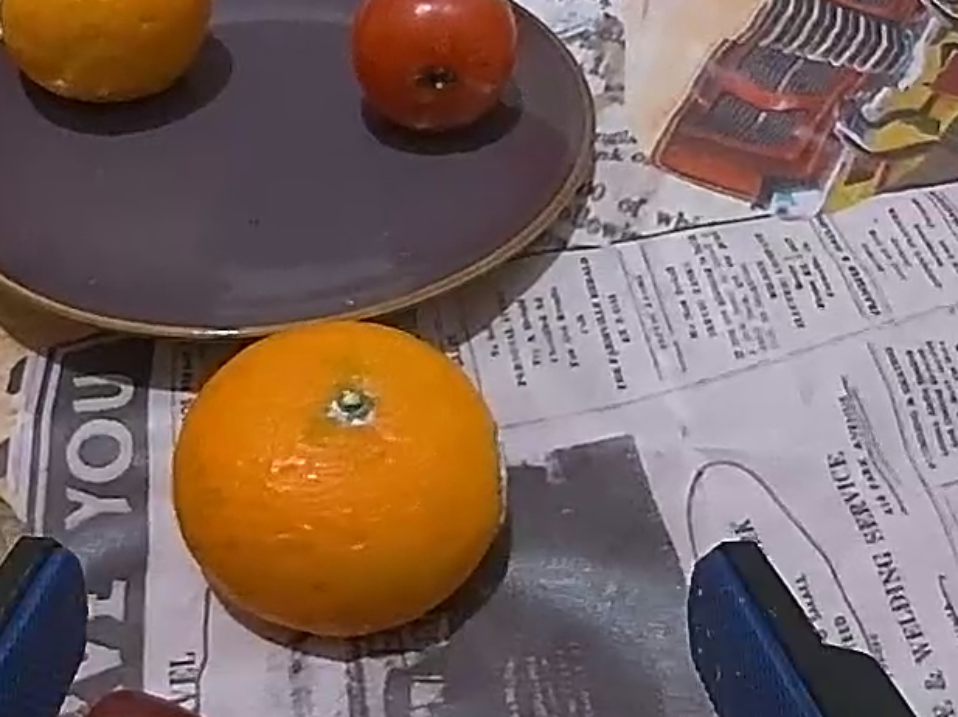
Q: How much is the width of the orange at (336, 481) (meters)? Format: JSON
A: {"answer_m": 0.061}
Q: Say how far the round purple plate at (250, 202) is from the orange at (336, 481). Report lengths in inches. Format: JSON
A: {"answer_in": 4.7}
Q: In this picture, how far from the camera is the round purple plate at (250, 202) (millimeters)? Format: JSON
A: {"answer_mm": 264}
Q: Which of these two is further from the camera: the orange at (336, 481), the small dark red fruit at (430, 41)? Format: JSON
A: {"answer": "small dark red fruit"}
